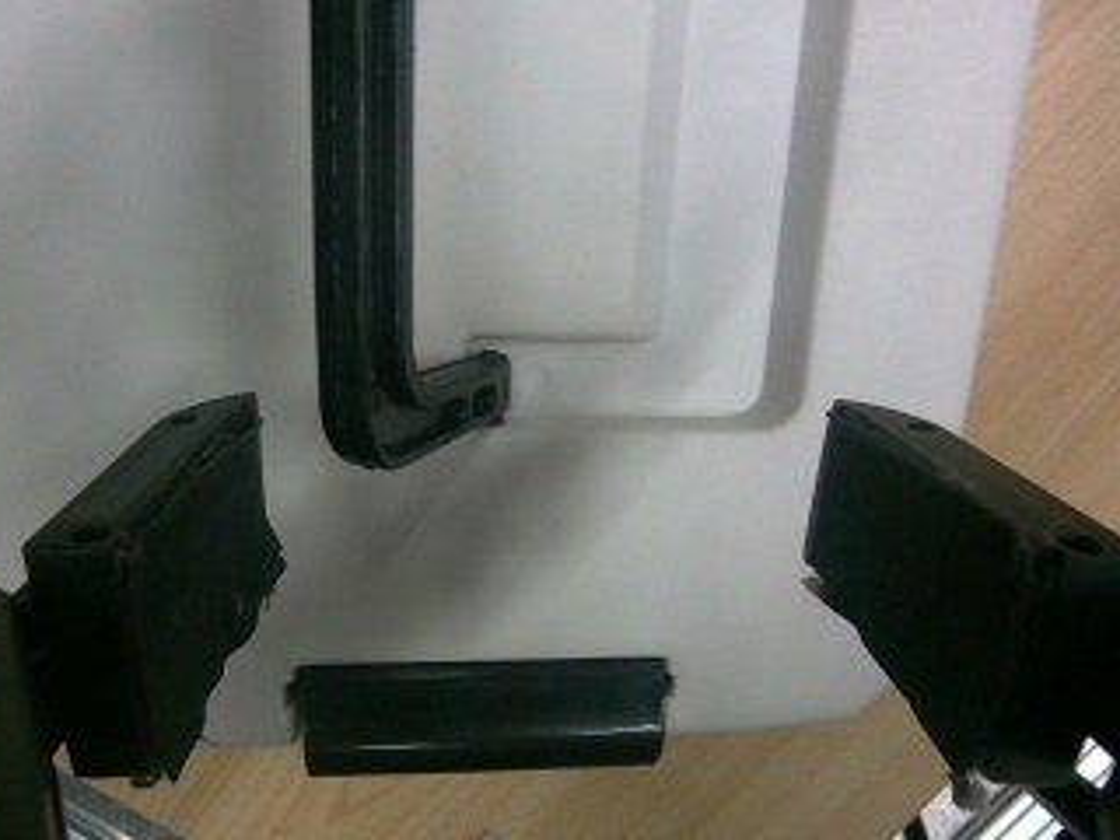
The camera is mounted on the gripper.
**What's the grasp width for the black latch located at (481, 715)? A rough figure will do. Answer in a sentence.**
The width across the black latch located at (481, 715) works out to 2 centimeters.

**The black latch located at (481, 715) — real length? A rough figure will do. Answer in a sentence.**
The estimate for the length of the black latch located at (481, 715) is 7 centimeters.

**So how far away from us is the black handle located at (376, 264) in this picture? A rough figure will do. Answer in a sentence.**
Along the camera's viewing axis, the black handle located at (376, 264) is 9 centimeters out.

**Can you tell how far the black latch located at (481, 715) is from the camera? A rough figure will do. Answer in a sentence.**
From the viewpoint of this photo, the black latch located at (481, 715) is 14 centimeters away.

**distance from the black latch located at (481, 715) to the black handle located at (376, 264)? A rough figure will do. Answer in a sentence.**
The estimated distance from the black handle located at (376, 264) to the black latch located at (481, 715) is 9 centimeters.

